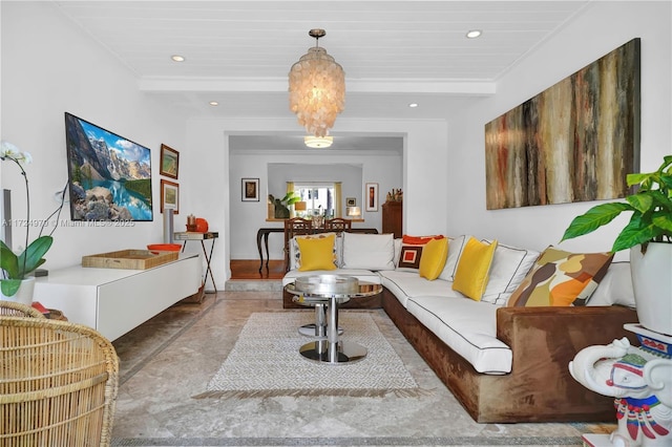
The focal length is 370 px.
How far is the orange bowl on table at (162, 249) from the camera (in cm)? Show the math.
Endpoints: (147, 249), (181, 247)
Actual size: about 34.8 cm
Apparent size = sqrt((181 - 147)^2 + (249 - 247)^2) = 34 px
Distance from the camera = focal length * actual size / apparent size = 370 * 34.8 / 34 = 378.7 cm
